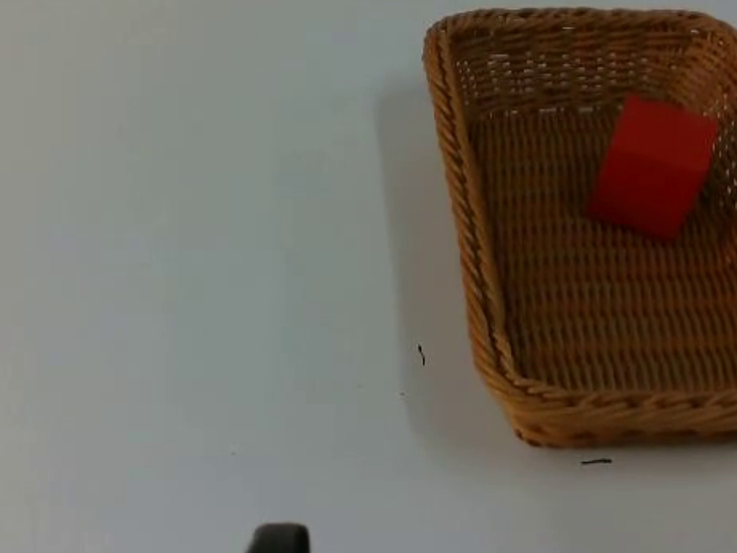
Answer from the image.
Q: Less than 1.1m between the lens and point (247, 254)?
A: Yes.
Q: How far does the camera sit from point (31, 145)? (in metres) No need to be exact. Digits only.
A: 0.61
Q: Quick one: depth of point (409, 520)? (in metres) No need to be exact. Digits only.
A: 0.44
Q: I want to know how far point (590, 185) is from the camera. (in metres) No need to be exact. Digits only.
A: 0.57
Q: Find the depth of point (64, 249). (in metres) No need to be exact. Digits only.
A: 0.55
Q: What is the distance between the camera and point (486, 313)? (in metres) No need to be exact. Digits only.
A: 0.44
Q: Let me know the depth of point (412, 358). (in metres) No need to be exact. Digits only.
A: 0.50
